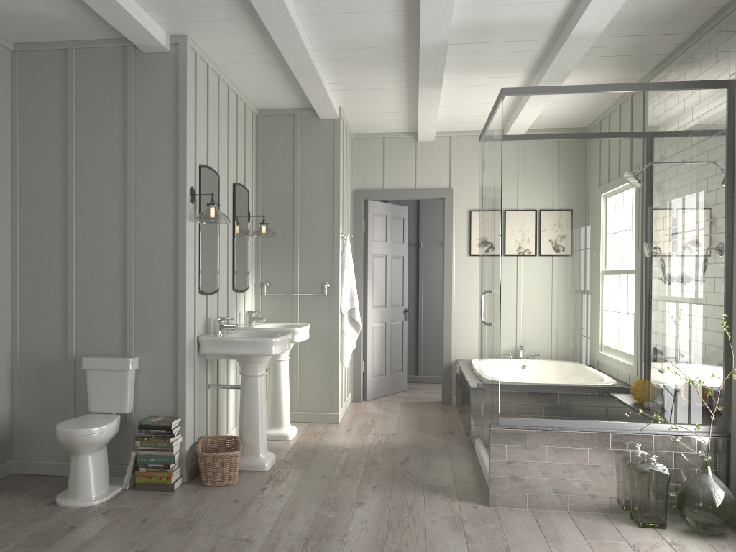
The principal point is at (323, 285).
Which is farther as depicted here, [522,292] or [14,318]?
[14,318]

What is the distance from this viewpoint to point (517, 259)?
11.7 ft

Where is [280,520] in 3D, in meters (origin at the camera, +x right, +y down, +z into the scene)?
(-0.23, 1.24, 3.36)

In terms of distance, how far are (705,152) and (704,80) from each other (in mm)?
602

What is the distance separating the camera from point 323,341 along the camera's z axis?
5.62 meters

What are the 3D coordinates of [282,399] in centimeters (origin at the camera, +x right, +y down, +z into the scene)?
(-33, 91, 506)

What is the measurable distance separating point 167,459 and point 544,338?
91.0 inches

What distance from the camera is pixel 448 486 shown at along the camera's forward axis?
392cm

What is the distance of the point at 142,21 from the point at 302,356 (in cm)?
309

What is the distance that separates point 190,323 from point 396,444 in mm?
1935

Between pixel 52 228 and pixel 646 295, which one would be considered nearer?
pixel 646 295

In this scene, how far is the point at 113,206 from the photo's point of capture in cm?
402

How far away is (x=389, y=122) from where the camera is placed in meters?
6.10

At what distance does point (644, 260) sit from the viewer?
3.48 metres

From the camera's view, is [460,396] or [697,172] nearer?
[697,172]

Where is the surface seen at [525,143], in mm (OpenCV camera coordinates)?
(1136, -800, 3567)

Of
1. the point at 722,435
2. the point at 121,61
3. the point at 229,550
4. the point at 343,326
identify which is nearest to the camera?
the point at 229,550

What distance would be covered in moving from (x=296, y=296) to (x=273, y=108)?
1.68 metres

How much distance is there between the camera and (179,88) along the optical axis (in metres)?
3.93

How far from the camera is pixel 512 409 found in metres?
3.59

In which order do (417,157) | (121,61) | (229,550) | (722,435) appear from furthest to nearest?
1. (417,157)
2. (121,61)
3. (722,435)
4. (229,550)

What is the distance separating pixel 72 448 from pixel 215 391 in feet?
3.91

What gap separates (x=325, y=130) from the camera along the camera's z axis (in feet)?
18.4
